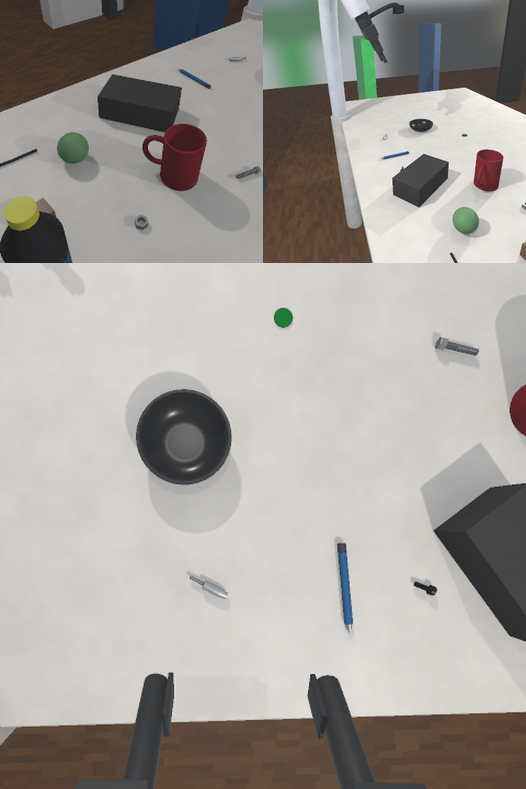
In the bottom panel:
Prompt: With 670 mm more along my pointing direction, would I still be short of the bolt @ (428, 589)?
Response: No.

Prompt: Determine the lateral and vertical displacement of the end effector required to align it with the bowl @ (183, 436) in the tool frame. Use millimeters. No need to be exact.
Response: 48 to the left; 24 up

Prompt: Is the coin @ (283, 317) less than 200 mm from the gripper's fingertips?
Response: No.

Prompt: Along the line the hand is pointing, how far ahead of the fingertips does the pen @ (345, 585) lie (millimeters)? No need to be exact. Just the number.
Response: 270

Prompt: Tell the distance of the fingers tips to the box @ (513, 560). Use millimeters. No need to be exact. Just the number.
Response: 395

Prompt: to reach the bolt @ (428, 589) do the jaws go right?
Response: Yes.

